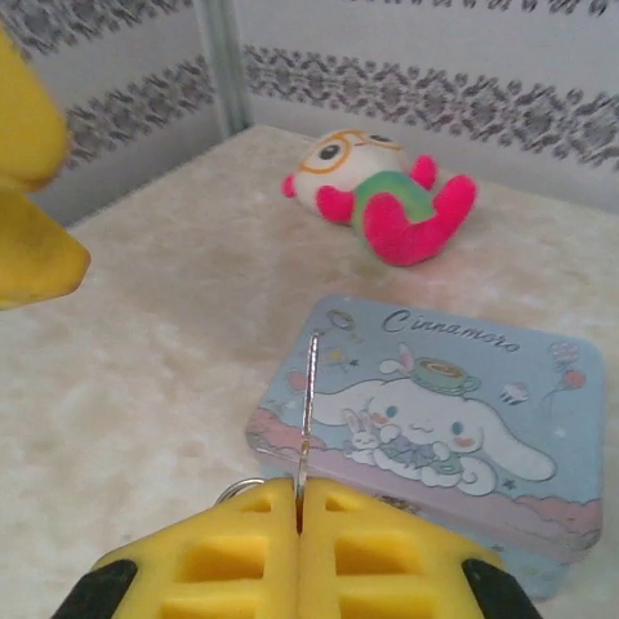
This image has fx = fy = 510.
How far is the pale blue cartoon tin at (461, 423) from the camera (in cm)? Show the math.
Real size ≈ 17.6 cm
Opposite edges: (294, 345), (601, 489)
Apparent size = √((601 − 294)² + (489 − 345)²) = 339 px
Distance = focal length × real size ÷ apparent size = 510 × 17.6 ÷ 339 = 26.5 cm
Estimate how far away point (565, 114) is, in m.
0.50
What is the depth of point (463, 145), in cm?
58.9
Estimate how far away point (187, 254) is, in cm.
54.1
